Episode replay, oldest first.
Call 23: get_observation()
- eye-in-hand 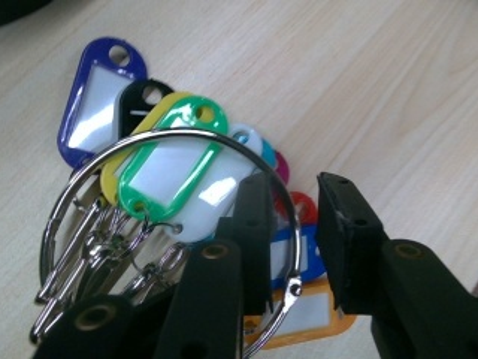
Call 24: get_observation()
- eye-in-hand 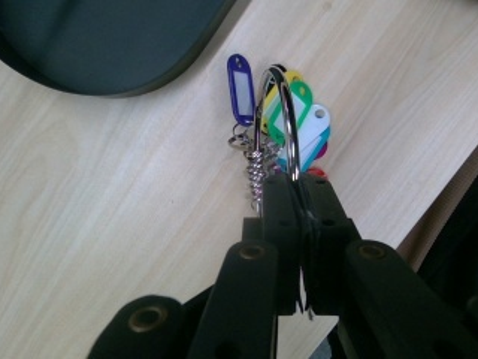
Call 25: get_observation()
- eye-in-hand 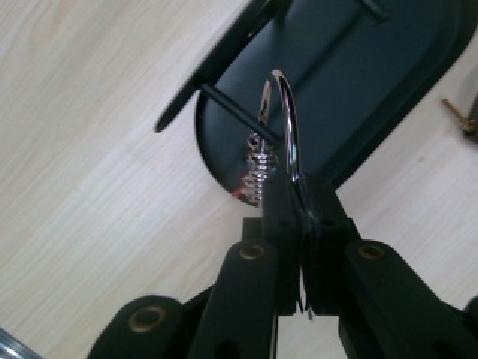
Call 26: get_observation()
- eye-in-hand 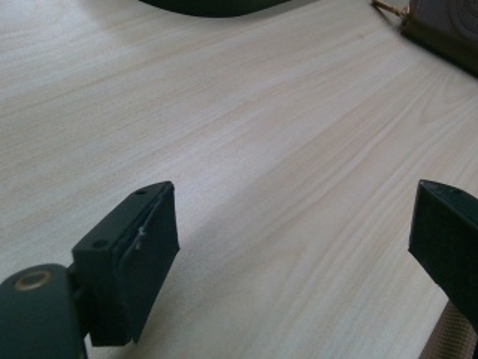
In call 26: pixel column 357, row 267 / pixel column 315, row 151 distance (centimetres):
6.5
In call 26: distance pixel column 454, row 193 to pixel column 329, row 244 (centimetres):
7.9
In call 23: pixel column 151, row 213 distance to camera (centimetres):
10.6
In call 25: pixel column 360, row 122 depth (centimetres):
30.3
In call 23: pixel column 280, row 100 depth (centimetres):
13.0
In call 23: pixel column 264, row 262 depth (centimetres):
7.0
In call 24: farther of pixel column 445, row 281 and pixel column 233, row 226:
pixel column 445, row 281
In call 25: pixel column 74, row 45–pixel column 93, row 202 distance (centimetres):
14.3
